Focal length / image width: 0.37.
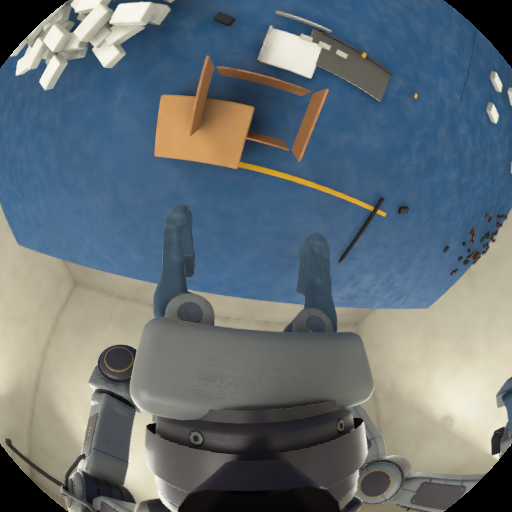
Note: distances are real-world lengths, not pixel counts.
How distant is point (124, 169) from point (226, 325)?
2226mm

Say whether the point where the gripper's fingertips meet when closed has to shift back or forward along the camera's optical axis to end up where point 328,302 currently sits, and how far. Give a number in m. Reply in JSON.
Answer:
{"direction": "back", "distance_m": 0.035}

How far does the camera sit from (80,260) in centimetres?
51.9

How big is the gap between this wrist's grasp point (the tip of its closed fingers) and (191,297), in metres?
0.07

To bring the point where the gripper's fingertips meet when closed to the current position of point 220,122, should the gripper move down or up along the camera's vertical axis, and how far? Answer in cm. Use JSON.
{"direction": "up", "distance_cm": 18.6}

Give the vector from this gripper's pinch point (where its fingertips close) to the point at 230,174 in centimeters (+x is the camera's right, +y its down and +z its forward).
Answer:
(-4.9, -15.2, 24.6)

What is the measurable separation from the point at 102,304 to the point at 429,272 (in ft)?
10.29

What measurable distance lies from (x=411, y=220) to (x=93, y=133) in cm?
88.3

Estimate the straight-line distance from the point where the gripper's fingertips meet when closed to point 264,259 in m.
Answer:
0.42

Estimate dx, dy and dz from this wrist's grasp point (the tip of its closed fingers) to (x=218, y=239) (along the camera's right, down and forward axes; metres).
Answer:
(-0.093, -0.027, 0.366)

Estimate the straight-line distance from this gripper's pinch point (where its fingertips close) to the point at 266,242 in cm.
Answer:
38.1

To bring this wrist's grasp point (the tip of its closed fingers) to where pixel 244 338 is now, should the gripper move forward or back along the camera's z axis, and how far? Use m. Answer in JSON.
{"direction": "back", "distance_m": 0.075}

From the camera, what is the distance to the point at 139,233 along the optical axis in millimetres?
459

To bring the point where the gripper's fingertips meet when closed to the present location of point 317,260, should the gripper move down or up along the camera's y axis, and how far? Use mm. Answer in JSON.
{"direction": "down", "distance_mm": 18}

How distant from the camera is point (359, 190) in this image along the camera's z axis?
0.39 m

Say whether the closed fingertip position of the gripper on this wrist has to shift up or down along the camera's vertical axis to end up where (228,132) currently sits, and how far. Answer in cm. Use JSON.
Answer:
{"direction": "up", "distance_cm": 17.4}

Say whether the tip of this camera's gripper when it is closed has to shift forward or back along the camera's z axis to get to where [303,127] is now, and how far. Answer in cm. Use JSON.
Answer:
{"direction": "forward", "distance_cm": 10.2}

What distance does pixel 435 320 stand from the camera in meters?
1.43

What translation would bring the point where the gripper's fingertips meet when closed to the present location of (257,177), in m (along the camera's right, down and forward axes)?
(0.007, -0.147, 0.254)

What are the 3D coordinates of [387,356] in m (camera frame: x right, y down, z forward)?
(1.848, 1.412, 1.983)
